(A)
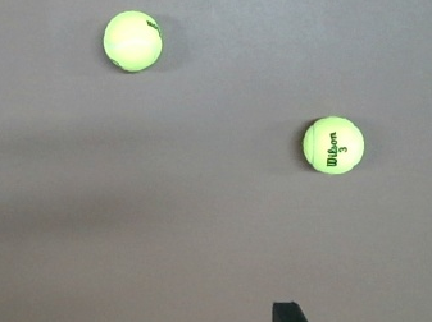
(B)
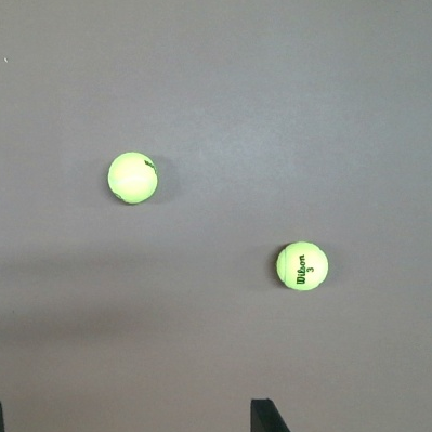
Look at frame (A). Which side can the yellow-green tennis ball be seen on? left
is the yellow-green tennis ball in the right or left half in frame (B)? left
